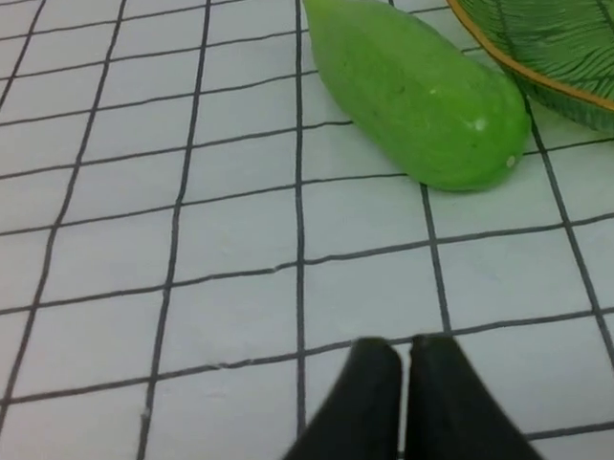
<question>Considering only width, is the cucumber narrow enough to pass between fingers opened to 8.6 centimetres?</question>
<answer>Yes.</answer>
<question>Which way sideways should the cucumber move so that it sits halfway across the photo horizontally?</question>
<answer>Left.</answer>
